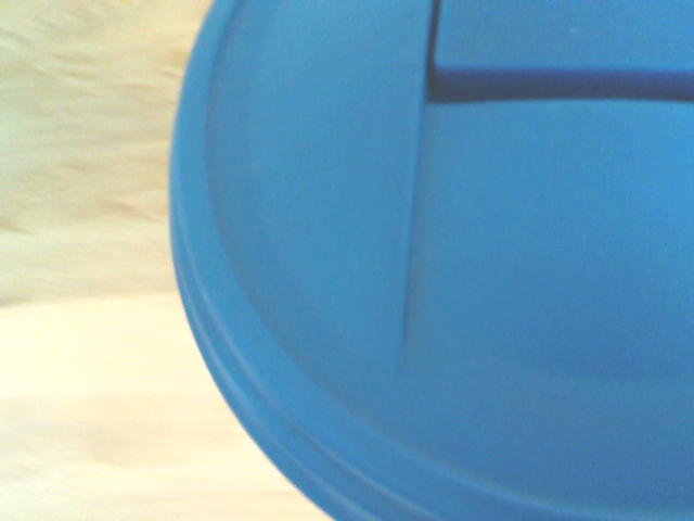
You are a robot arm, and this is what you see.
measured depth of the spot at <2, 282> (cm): 42.9
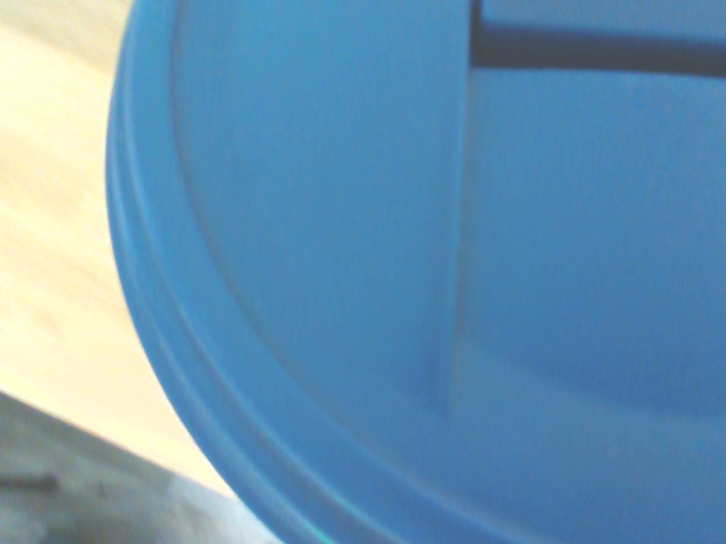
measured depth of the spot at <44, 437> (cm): 117.7
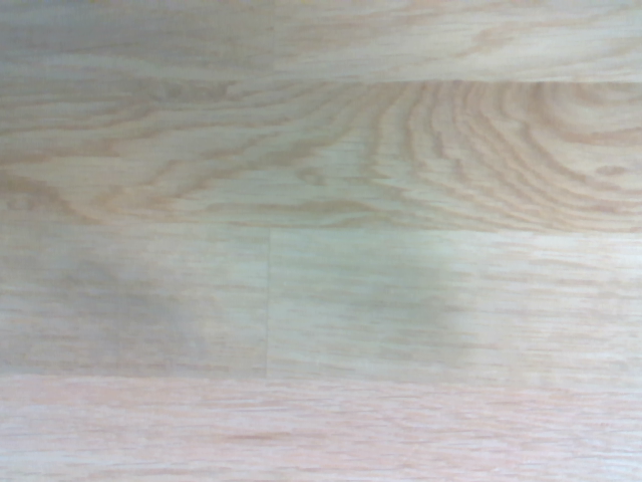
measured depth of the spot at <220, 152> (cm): 17.5
